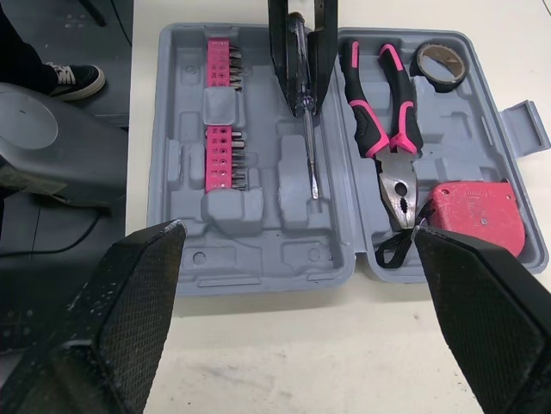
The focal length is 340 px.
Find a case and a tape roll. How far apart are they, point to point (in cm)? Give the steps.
Case: at (257, 263), depth ~ 20.5 cm
Tape roll: at (439, 84), depth ~ 25.6 cm
Offset across the image ~ 18.7 cm
Depth offset = 25.6 - 20.5 = 5.1 cm
Straight-line distance = sqrt(offset across the image**2 + depth offset**2) = sqrt(18.7**2 + 5.1**2) = 19.4 cm
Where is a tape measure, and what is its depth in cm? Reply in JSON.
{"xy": [478, 216], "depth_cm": 21.2}
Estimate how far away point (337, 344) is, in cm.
20.2
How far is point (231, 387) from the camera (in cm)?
18.8
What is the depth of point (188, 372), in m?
0.188
